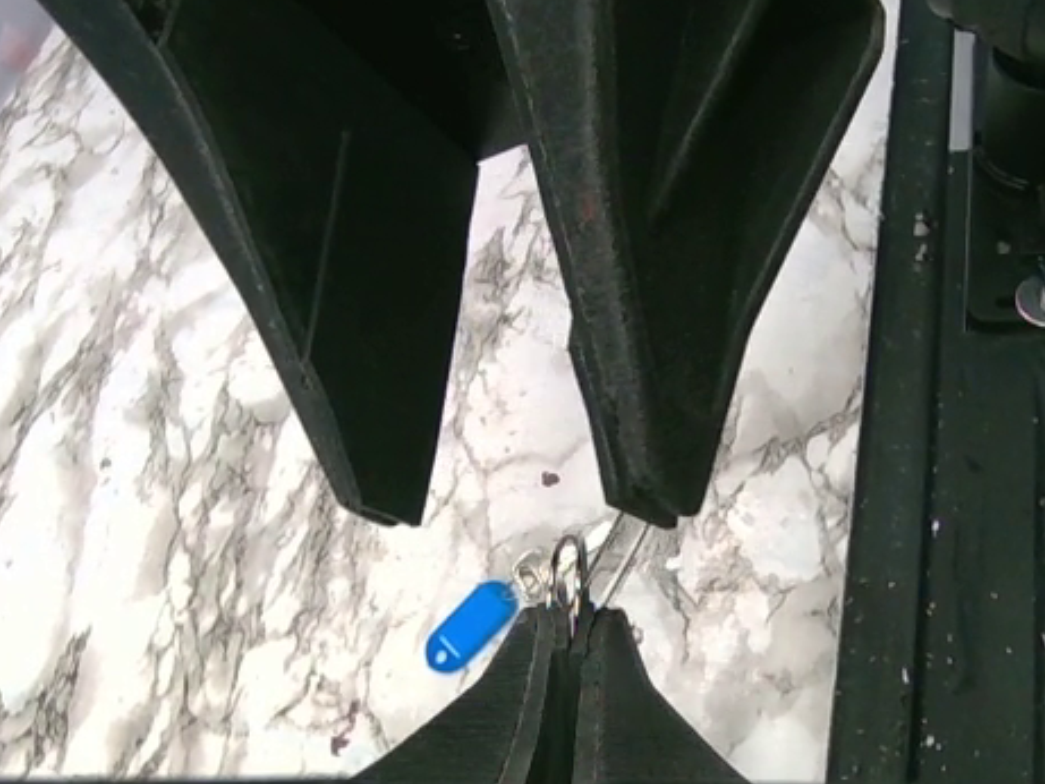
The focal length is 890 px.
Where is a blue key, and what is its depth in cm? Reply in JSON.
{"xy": [490, 603], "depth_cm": 39.6}
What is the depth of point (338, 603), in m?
0.42
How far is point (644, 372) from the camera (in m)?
0.11
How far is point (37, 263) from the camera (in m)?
0.61
